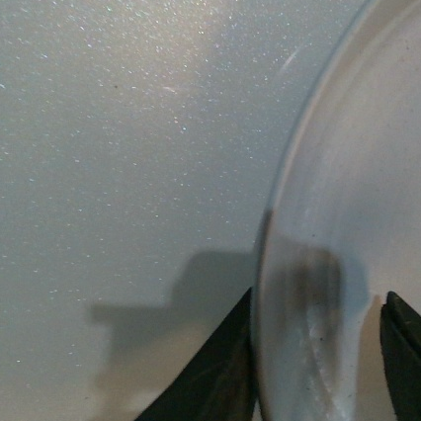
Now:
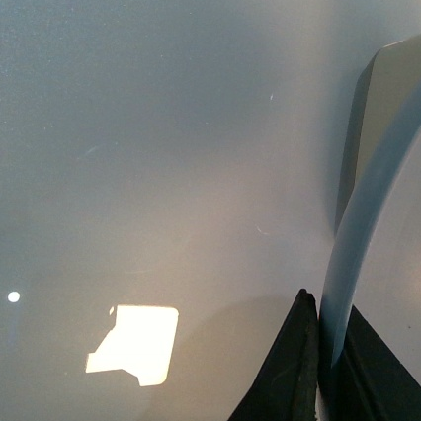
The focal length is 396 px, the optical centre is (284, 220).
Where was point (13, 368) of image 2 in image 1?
out of view
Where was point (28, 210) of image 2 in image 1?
out of view
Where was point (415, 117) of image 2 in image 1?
moved
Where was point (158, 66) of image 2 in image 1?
out of view
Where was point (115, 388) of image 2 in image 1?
out of view
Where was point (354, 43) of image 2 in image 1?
out of view
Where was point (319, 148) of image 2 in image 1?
out of view
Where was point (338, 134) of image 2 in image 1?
out of view
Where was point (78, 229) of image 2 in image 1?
out of view
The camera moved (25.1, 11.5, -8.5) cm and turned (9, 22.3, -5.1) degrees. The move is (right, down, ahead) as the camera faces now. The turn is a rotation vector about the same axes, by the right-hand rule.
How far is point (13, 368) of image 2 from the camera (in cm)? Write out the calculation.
Match in image 1: out of view, so can't triangulate
Depth ≈ 26.5 cm
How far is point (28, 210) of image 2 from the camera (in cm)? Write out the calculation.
Match in image 1: out of view, so can't triangulate
Depth ≈ 26.9 cm
